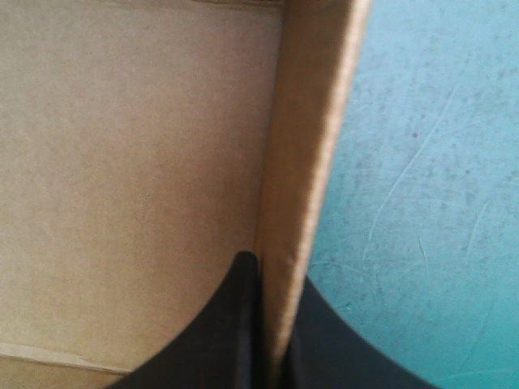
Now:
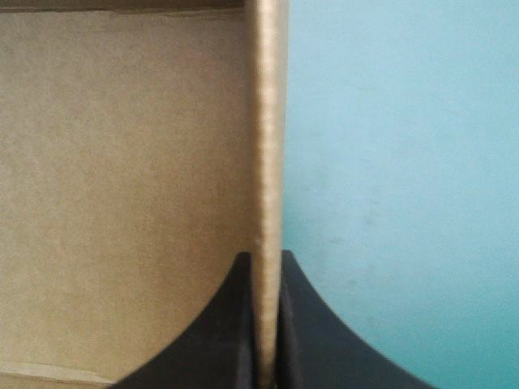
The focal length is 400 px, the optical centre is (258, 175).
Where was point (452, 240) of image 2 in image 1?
out of view
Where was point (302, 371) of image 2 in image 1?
on the gripper
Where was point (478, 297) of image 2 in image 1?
out of view
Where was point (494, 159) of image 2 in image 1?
out of view
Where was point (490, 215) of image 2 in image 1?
out of view
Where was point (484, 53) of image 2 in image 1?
out of view
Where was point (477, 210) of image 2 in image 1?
out of view
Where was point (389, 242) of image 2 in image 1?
out of view
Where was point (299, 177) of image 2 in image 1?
out of view
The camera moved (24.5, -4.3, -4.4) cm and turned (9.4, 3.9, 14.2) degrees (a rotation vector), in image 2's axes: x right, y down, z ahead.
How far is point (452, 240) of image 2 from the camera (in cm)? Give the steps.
Match in image 1: out of view, so can't triangulate
Depth ≈ 26.2 cm
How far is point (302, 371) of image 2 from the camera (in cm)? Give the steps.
Match in image 1: it moves with the camera, so can't triangulate
Depth ≈ 6.3 cm
